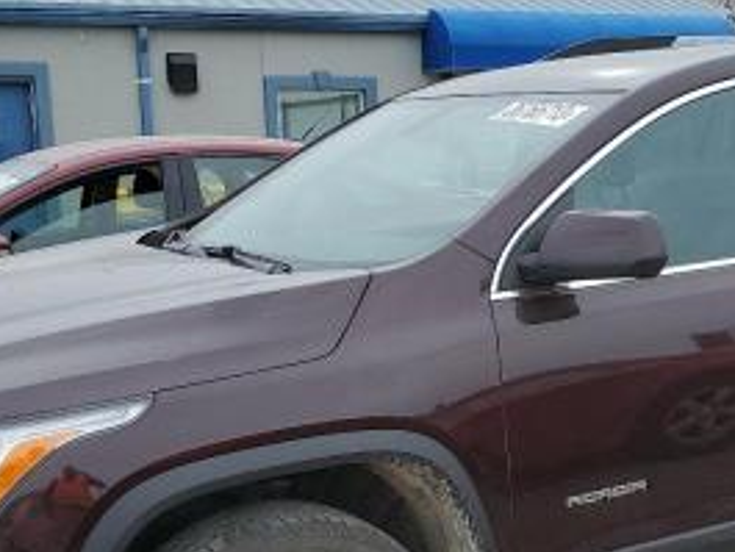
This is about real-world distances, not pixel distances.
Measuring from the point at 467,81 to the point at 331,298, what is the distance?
1458mm

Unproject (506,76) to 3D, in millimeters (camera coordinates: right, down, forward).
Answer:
(432, -612, 4386)

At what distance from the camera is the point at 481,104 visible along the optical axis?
419 centimetres

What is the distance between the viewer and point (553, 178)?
3.54 meters

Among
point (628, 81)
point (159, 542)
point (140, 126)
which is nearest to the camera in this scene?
point (159, 542)

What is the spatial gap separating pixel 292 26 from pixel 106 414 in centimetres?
1533

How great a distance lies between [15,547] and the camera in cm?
283

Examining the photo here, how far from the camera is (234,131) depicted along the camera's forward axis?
17.8 m

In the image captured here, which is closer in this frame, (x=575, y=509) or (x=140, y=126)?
(x=575, y=509)

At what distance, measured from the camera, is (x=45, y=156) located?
7.11 metres

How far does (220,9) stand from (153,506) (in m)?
15.0

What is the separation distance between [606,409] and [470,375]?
0.38 meters

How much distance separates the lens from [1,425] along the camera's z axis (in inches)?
114

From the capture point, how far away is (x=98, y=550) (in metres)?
2.89

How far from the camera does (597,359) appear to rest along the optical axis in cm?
340

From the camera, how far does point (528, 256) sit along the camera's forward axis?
3.38 meters

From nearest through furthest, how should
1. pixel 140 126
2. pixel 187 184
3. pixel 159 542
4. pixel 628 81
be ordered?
pixel 159 542, pixel 628 81, pixel 187 184, pixel 140 126

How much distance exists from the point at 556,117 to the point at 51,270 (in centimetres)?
142

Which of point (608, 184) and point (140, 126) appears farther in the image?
point (140, 126)

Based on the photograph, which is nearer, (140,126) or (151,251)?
(151,251)

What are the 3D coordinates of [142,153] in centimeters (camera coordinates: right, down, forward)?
(-108, -58, 699)

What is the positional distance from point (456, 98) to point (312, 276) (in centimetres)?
117

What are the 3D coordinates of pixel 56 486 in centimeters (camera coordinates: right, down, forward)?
(-63, 43, 287)
